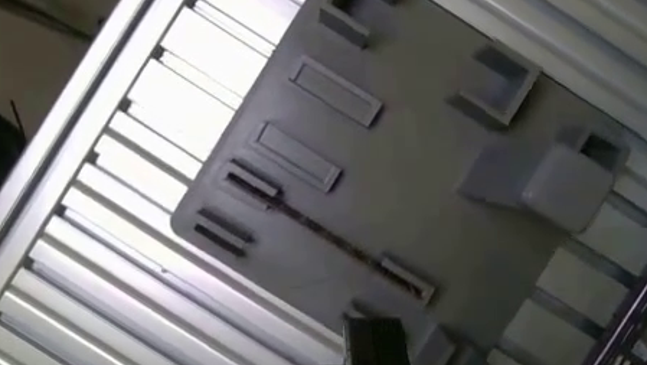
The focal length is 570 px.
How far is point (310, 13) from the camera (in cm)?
35.5
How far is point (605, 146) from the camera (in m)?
0.325
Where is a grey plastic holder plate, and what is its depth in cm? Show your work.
Position in the image: (322, 194)
Edge pixels: (254, 85), (543, 265)
Span in the image = sqrt((543 - 254)^2 + (265 - 85)^2) = 340 px
True span ≈ 21.5 cm
Distance from the camera = focal length * true span / span in the image = 570 * 21.5 / 340 = 36.0 cm
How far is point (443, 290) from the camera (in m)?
0.358
